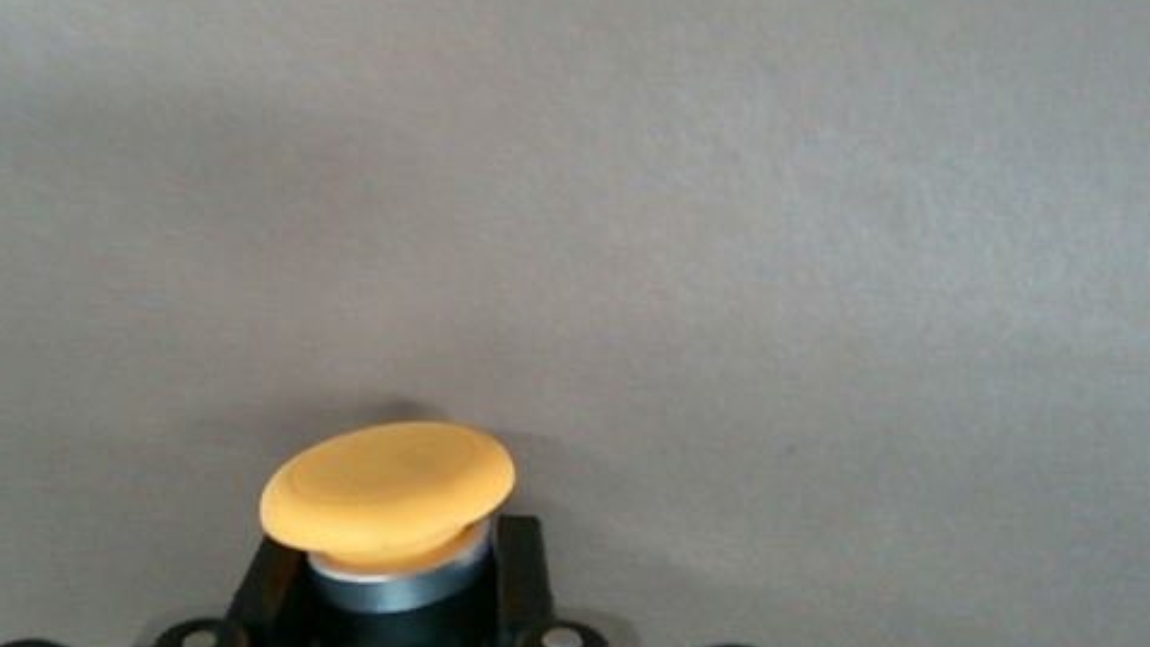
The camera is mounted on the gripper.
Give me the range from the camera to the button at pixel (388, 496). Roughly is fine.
roughly 0.13 m
